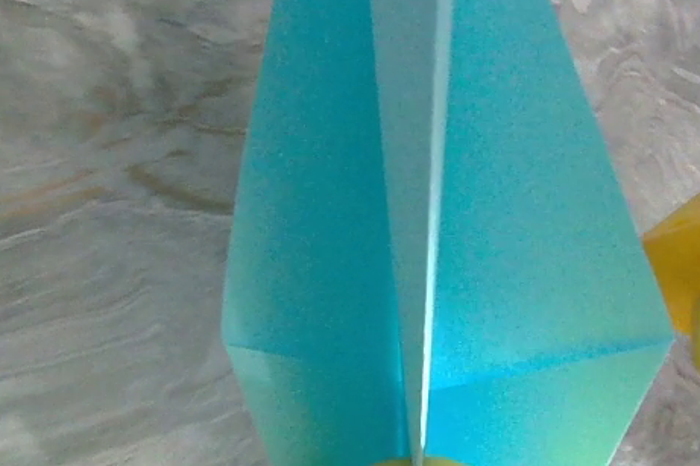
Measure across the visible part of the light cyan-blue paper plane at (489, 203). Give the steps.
Physical size ≈ 5.7 cm
Edge pixels: (237, 193), (626, 209)
Apparent size = sqrt((626 - 237)^2 + (209 - 193)^2) = 389 px
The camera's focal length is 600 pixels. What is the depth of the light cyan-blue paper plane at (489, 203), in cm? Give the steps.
Depth = focal length * physical size / apparent size = 600 * 5.7 / 389 = 8.8 cm
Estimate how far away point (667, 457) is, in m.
0.25
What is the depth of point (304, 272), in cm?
8.1
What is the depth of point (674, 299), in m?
0.13
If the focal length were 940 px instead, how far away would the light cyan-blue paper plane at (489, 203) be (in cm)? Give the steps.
Depth = focal length * physical size / apparent size = 940 * 5.7 / 389 = 13.8 cm
